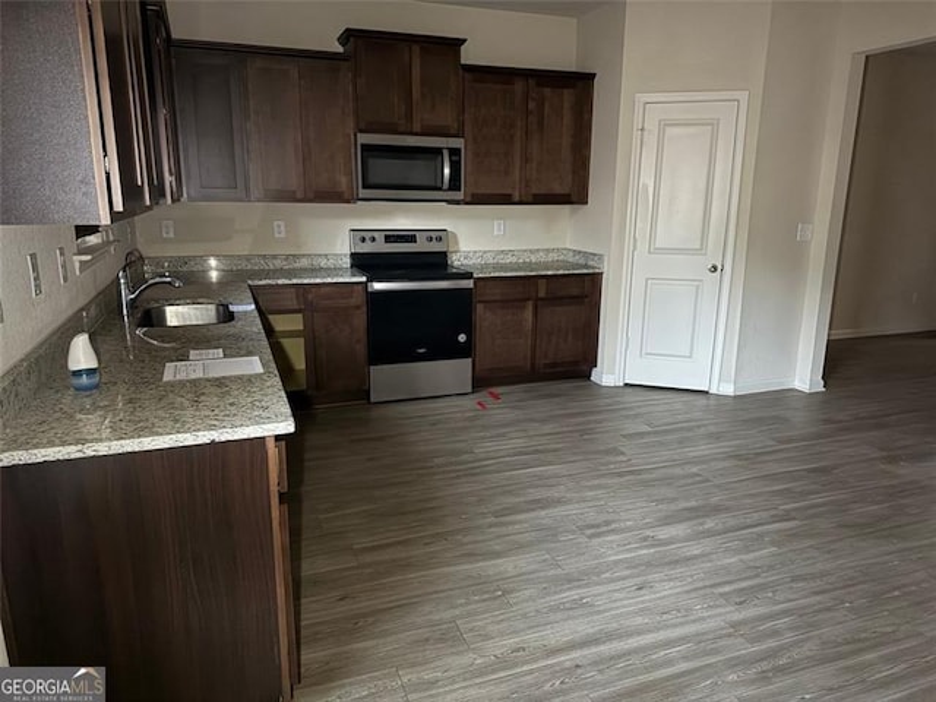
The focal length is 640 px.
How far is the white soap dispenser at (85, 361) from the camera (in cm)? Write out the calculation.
Endpoints: (77, 334), (88, 391)
Real span ≈ 15.6 cm
Span in pixels = √((88 − 77)² + (391 − 334)²) = 58 px
Distance = focal length × real span / span in pixels = 640 × 15.6 / 58 = 172.1 cm
